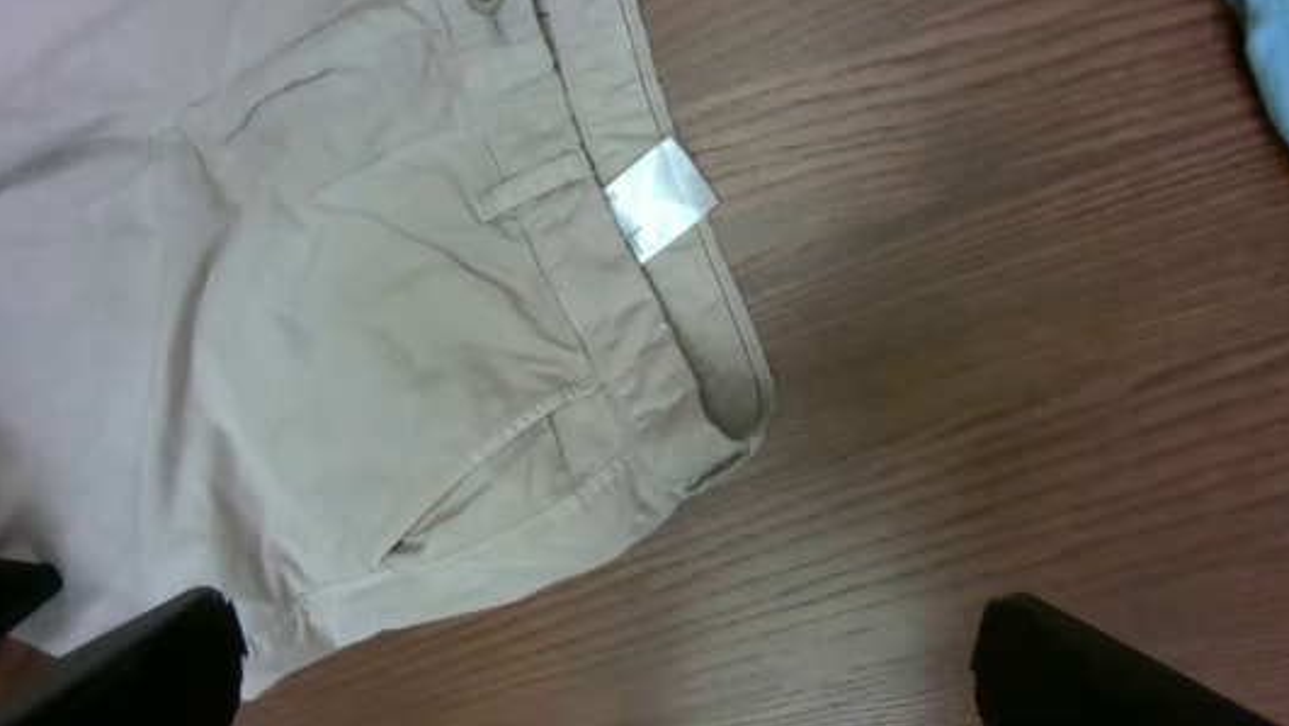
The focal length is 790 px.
The small white label at (659, 193) remains still. In the picture, must the cloth at (270, 353) travel down or up to get to it? up
Which way must the small white label at (659, 193) move to reach the cloth at (270, 353), left or right? left
Is the small white label at (659, 193) less than 6cm in width? yep
